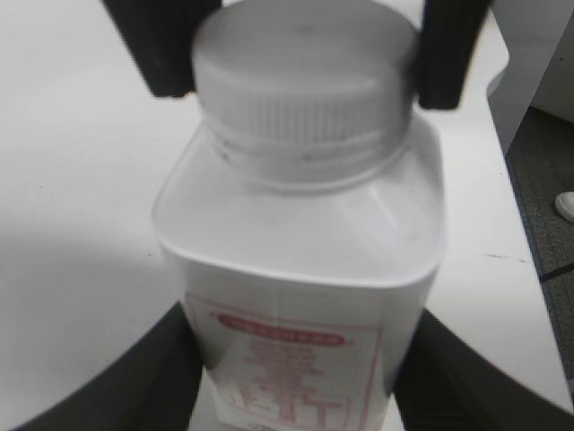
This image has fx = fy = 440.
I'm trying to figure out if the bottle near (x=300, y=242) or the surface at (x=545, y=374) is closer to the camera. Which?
The bottle near (x=300, y=242).

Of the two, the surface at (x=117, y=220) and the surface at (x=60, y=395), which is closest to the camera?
The surface at (x=60, y=395).

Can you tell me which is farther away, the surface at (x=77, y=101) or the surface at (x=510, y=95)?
The surface at (x=510, y=95).

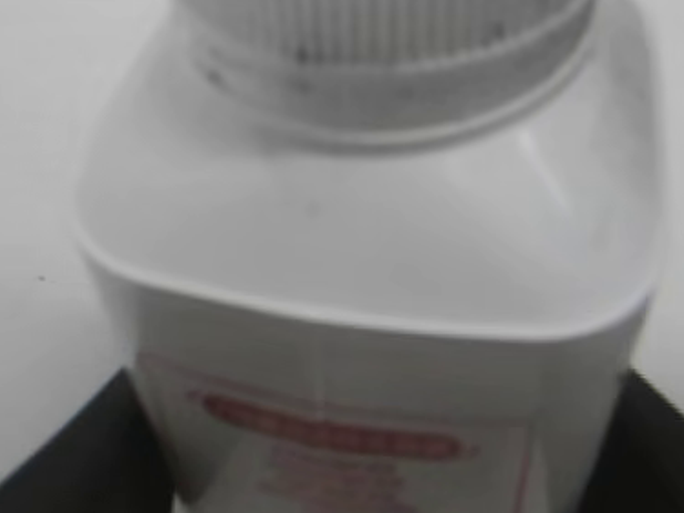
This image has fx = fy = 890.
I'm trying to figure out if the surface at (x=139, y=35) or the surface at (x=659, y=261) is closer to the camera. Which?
The surface at (x=659, y=261).

